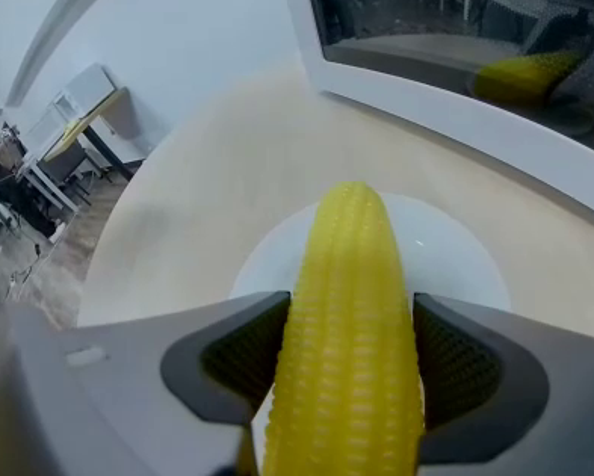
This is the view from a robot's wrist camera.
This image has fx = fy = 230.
Comparing the plate near 470,250 and the spot at 250,115, the smaller distance from the camera belongs to the plate near 470,250.
Comparing the spot at 346,395 and the cob near 351,262, the smaller distance from the camera belongs to the spot at 346,395.
Comparing the spot at 505,299 and the spot at 352,160, the smaller distance from the camera belongs to the spot at 505,299.
The estimated depth of the spot at 343,372 from the camera is 83 millimetres.
The z-distance from the camera to the spot at 547,286 is 86 millimetres.
Measured point to point, the plate near 470,250 and the cob near 351,262 are 71 millimetres apart.
The z-distance from the camera to the spot at 425,6 is 81 millimetres.
